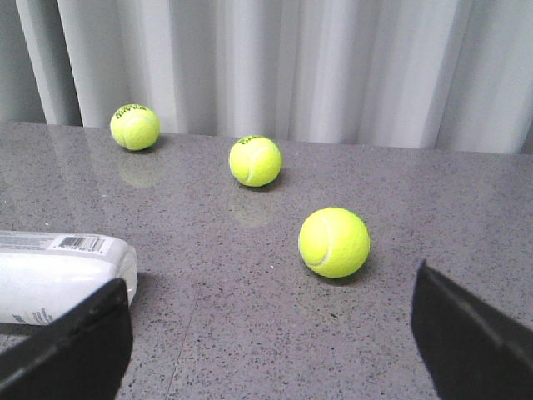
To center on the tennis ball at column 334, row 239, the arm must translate right.
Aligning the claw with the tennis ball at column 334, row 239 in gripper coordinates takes 5.9 cm right and 10.0 cm down.
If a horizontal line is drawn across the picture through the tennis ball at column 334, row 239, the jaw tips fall below it.
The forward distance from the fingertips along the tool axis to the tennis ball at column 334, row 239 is 23.3 cm.
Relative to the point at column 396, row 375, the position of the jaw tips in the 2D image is higher.
